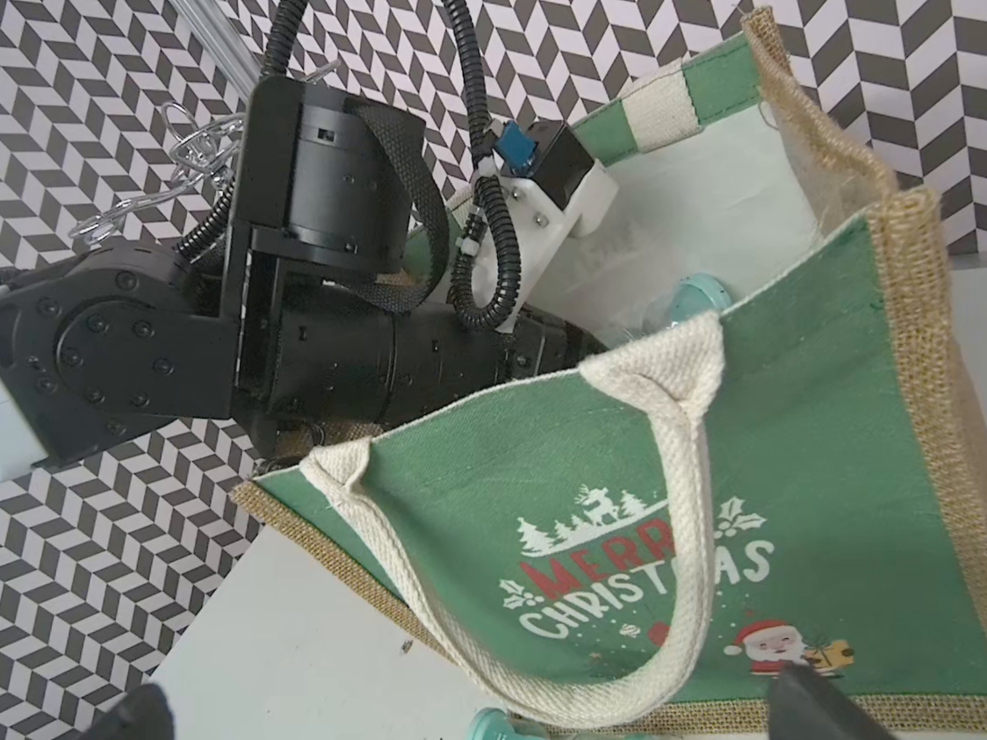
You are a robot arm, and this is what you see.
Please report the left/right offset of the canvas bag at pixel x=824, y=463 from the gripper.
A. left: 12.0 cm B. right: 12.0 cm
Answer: B
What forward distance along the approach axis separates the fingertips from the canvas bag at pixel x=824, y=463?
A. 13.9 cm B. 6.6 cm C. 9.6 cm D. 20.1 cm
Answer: C
